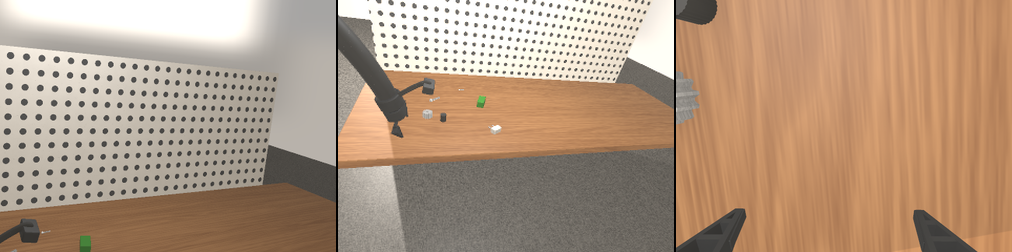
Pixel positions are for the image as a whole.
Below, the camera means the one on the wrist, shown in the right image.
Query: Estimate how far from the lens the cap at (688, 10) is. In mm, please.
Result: 166 millimeters
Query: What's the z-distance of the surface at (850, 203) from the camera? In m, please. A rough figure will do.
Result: 0.20 meters
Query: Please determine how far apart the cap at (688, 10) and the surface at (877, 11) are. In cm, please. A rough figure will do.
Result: 11 centimeters
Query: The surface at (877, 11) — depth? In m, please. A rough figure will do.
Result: 0.17 meters
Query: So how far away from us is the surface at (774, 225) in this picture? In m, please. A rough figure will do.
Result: 0.21 meters
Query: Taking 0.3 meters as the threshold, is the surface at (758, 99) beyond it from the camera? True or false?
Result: false
